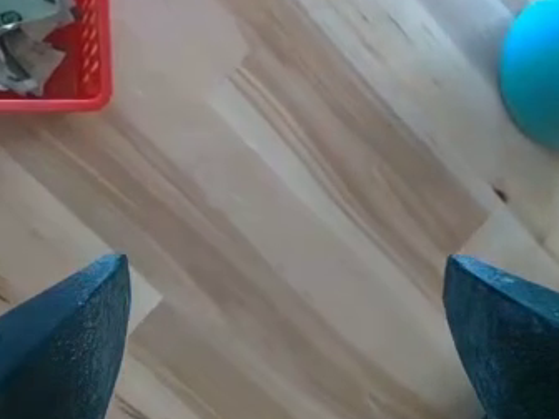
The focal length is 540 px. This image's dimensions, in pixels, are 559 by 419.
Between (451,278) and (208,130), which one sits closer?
(451,278)

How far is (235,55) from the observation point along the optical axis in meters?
0.29

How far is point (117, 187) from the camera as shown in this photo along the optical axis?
270mm

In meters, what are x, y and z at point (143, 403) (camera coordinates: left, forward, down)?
(0.070, 0.278, 0.099)

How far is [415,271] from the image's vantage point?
1.064 ft

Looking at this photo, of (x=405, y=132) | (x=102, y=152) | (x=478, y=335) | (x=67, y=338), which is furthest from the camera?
(x=405, y=132)

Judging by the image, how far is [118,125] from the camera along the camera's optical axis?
0.883 feet

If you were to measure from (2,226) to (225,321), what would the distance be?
0.401 ft

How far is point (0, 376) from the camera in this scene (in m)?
0.06

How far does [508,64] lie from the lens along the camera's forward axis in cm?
32.9

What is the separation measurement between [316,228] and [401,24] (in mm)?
130

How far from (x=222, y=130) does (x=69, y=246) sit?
0.10 m

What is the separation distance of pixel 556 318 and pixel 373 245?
0.24 metres

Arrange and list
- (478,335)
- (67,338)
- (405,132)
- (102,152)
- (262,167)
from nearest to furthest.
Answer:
1. (67,338)
2. (478,335)
3. (102,152)
4. (262,167)
5. (405,132)

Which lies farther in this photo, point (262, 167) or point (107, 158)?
point (262, 167)

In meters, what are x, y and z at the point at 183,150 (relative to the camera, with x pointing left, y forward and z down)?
(0.050, 0.280, -0.031)

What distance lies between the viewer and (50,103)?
0.20 meters

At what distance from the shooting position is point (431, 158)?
0.33 meters

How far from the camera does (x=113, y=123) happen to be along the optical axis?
26.8cm

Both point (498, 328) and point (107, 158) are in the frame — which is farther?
point (107, 158)

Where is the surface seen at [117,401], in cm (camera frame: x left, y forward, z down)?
(8.3, 27.4, 9.7)

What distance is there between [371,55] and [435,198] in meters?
0.09

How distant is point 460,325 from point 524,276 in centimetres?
27.3
